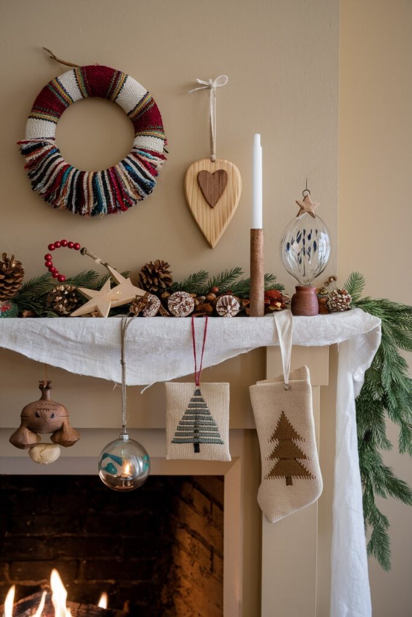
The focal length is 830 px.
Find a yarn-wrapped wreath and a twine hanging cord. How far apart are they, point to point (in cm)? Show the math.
Yarn-wrapped wreath: at (105, 181), depth ~ 167.7 cm
Twine hanging cord: at (123, 363), depth ~ 154.4 cm
Offset in the image plane ~ 36.3 cm
Depth offset = 167.7 - 154.4 = 13.3 cm
Straight-line distance = sqrt(offset in the image plane**2 + depth offset**2) = sqrt(36.3**2 + 13.3**2) = 38.7 cm
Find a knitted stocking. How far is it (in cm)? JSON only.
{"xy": [286, 435], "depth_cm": 155.6}
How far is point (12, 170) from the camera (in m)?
1.71
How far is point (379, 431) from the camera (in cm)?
170.5
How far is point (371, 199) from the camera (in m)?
1.82
